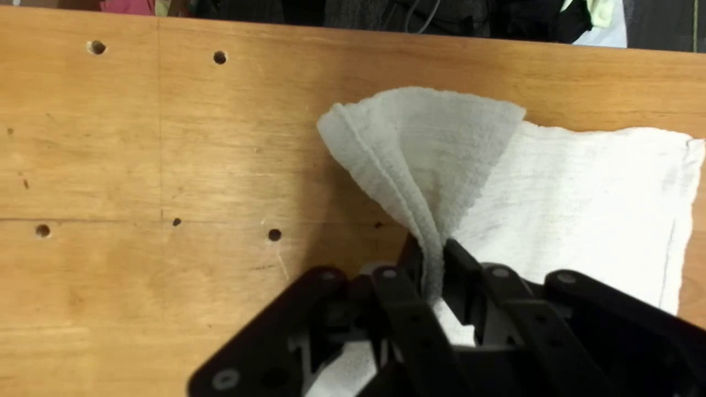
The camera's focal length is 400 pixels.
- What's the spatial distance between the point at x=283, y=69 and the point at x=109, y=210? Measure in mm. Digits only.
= 158
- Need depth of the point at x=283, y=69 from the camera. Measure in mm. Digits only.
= 288
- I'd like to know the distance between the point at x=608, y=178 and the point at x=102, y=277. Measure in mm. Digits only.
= 389
